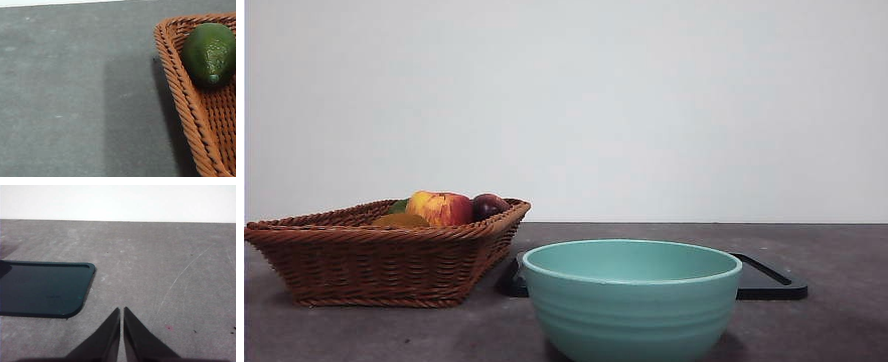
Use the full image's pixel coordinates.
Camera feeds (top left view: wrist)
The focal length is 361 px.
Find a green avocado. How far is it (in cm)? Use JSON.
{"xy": [210, 52], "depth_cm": 35.1}
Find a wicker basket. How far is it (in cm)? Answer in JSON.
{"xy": [210, 160], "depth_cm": 21.8}
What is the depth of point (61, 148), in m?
0.331
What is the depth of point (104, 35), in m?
0.559
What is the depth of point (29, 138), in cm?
34.8
